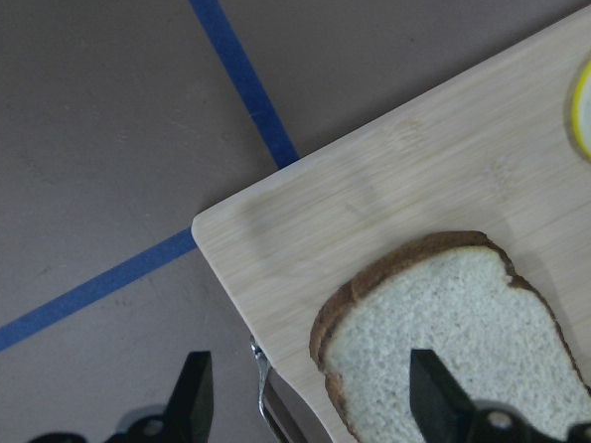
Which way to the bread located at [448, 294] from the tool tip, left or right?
right
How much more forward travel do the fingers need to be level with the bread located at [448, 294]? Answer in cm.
3.0
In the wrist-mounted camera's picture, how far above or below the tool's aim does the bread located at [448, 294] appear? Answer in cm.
1.9 up
